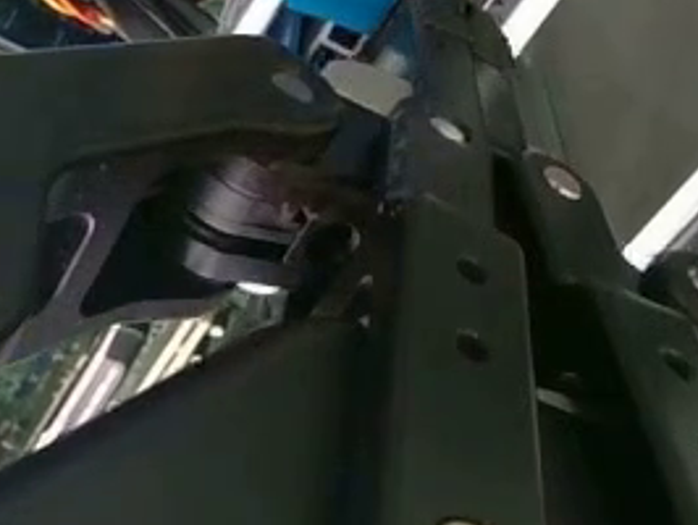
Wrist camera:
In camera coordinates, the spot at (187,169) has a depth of 11 centimetres.
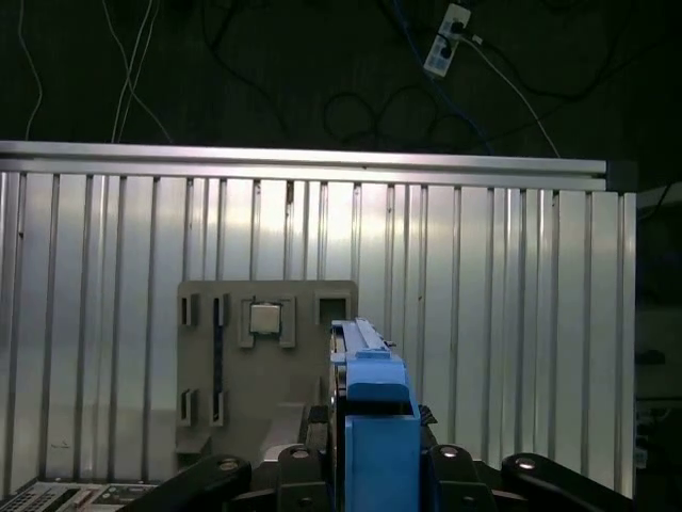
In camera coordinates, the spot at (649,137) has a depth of 135 centimetres.
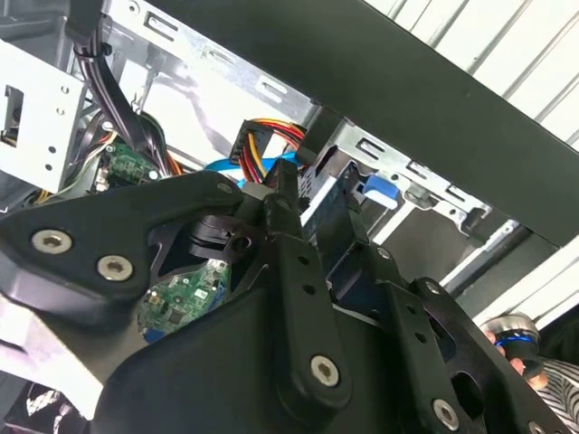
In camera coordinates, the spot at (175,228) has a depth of 9 centimetres.
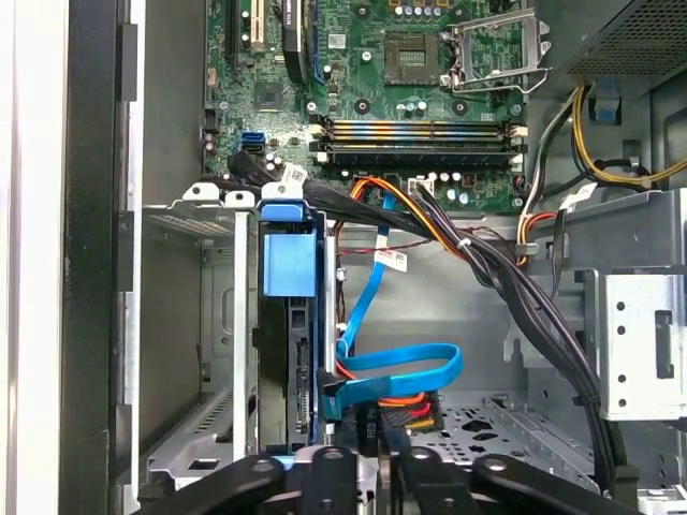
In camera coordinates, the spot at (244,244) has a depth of 18 centimetres.
